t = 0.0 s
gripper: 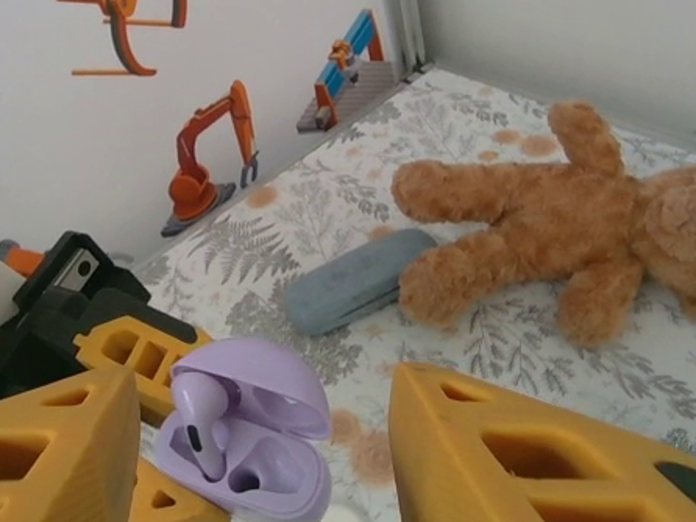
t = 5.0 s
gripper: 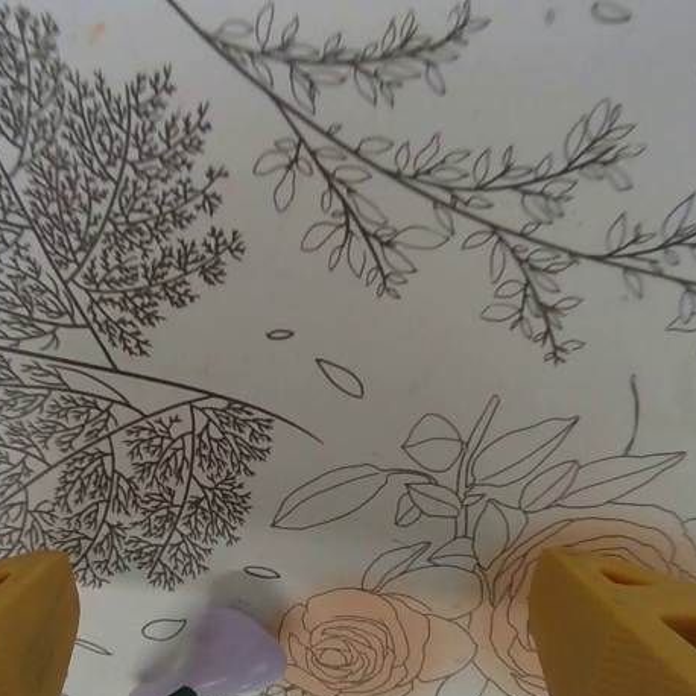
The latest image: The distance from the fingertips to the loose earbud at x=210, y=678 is 2 centimeters.
